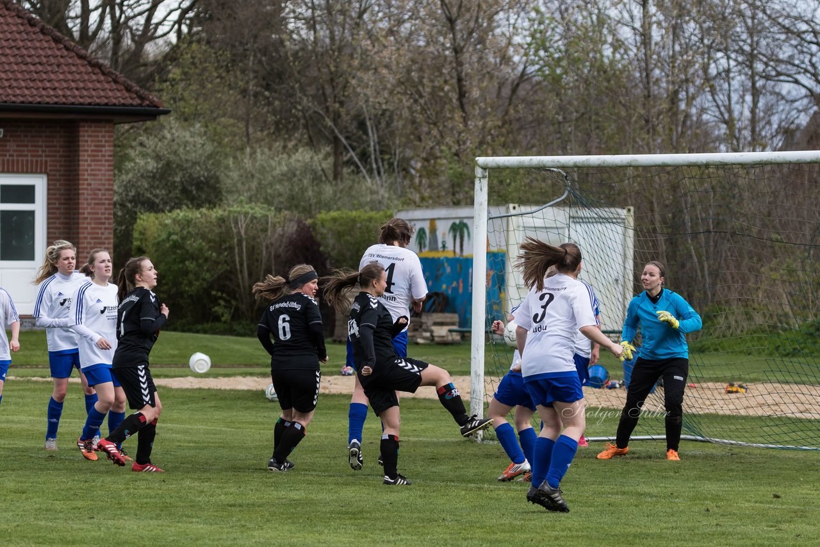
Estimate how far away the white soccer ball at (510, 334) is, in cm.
3215.6
